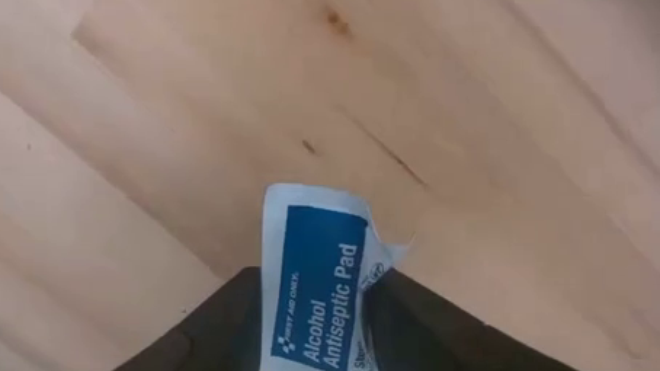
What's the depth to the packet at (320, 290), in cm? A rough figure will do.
About 10cm.

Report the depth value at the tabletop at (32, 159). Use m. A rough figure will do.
About 0.11m from the camera.

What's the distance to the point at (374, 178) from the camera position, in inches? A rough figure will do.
Estimated at 5in.

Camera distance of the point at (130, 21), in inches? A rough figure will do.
Estimated at 4in.

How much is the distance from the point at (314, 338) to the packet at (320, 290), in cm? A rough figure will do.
Around 1cm.

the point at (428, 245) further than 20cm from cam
No.

